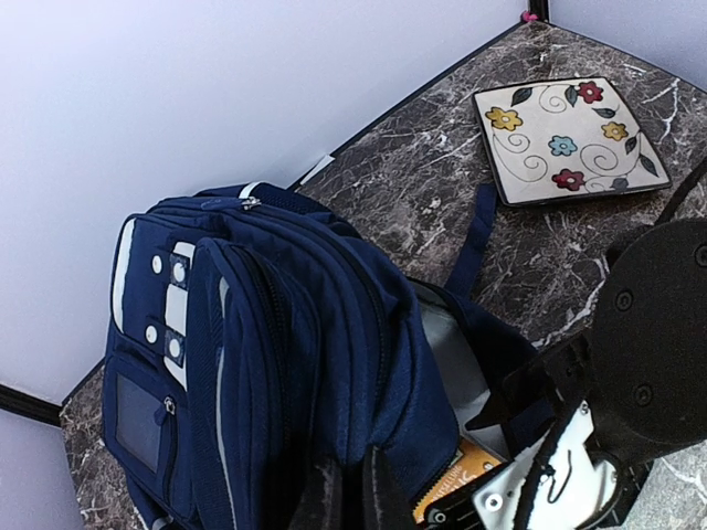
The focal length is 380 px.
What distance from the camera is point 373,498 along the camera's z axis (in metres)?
0.069

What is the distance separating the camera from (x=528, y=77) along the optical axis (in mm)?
472

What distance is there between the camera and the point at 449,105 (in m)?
0.497

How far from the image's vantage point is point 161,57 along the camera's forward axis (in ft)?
1.106

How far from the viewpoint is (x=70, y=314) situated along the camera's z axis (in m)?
0.448

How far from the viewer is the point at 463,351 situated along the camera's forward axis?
28.5cm

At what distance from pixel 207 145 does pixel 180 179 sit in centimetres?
5.5

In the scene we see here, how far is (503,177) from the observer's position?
15.17 inches

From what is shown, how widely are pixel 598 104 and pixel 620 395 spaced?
0.477m

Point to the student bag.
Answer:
[277, 331]

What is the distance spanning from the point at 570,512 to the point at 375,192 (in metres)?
0.401

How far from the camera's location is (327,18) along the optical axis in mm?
409

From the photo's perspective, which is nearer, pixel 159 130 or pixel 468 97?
pixel 159 130

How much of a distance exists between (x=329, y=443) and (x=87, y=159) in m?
0.430

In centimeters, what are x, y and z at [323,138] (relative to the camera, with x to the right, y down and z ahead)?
(-3.0, -18.4, 52.5)

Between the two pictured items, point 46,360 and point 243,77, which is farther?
point 46,360

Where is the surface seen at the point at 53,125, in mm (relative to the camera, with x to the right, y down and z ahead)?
(-314, -153, 306)

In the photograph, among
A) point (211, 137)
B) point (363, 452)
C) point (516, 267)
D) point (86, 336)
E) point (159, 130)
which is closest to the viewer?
point (363, 452)
